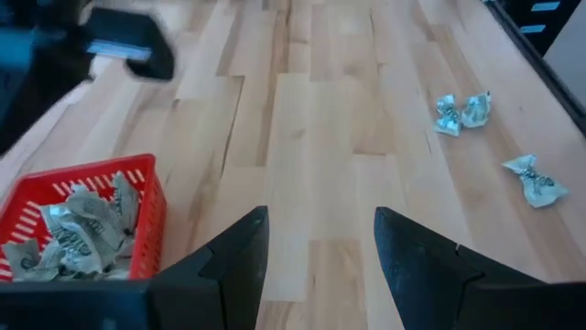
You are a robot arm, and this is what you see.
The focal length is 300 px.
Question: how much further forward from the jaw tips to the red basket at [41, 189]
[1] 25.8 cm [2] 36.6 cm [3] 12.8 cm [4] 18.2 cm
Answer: 3

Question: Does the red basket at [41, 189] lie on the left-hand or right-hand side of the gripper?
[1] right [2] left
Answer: 2

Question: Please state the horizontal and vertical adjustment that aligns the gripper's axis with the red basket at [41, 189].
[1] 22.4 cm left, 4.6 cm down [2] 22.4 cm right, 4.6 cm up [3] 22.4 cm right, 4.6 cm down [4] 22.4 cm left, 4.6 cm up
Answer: 1

